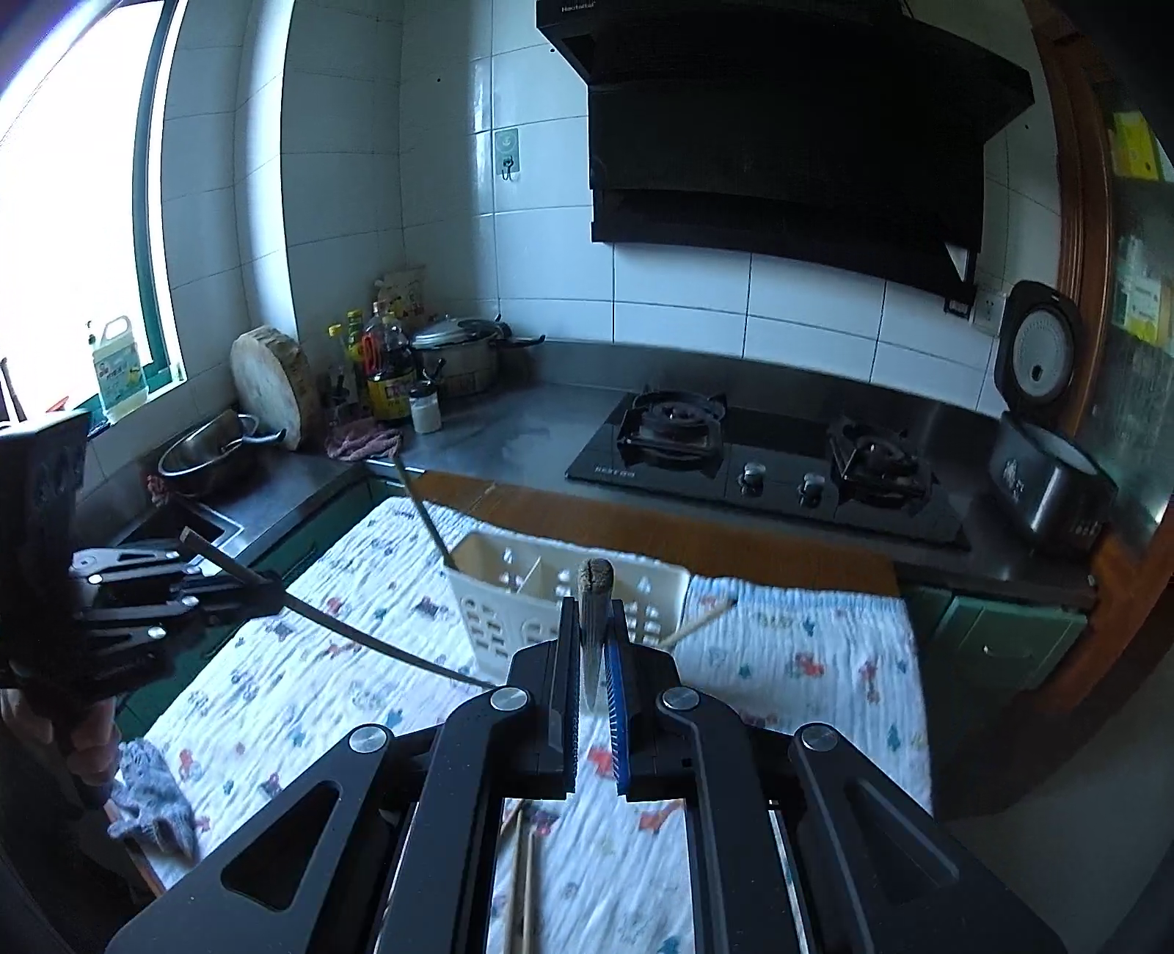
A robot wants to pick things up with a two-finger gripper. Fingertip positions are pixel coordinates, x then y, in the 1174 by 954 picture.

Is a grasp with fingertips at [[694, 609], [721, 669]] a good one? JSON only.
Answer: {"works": true}

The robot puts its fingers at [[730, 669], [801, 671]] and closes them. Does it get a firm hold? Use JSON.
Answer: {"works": false, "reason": "misses"}

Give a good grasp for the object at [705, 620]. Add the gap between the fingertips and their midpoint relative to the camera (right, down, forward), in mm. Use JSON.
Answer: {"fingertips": [[663, 635], [734, 638]], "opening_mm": 51, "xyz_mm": [80, 96, 300]}

